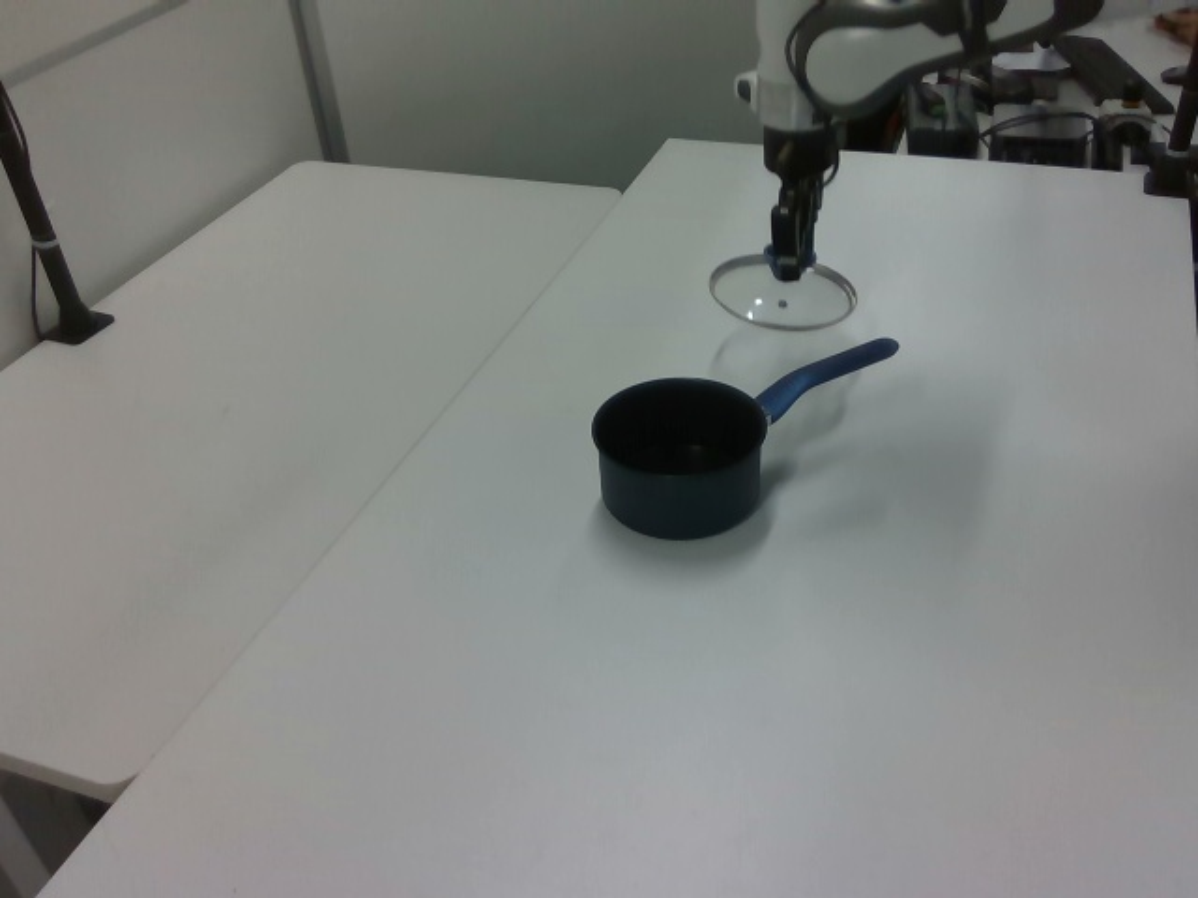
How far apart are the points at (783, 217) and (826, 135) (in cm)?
9.2
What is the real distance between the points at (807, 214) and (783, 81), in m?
0.15
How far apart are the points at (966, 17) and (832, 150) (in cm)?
25.8
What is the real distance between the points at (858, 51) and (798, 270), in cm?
31.2
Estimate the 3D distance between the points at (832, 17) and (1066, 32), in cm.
19.1
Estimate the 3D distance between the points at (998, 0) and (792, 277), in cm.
39.3
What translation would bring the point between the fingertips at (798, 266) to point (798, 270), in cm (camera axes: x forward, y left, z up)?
-3.6, 0.6, -1.0
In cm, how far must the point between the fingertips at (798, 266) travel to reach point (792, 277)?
4.2
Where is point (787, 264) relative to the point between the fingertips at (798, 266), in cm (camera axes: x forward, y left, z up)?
-4.3, 2.0, -0.5
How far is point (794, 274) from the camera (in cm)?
125.3
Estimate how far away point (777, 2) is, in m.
1.08
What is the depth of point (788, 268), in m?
1.25
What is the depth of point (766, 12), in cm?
109.6
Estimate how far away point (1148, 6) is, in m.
0.91
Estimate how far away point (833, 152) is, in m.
1.19
